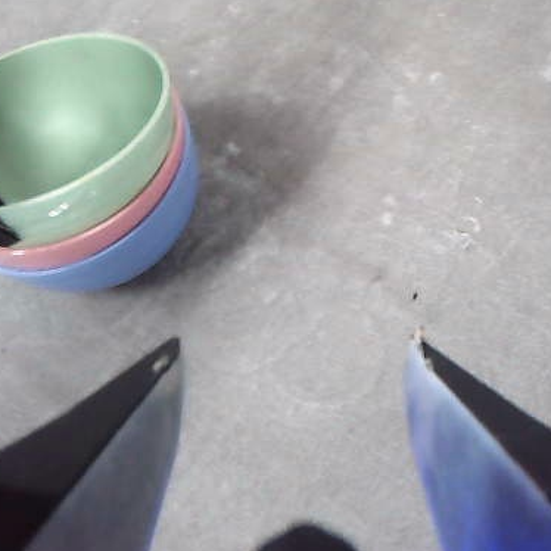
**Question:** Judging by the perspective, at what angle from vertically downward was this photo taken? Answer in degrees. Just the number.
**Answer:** 30

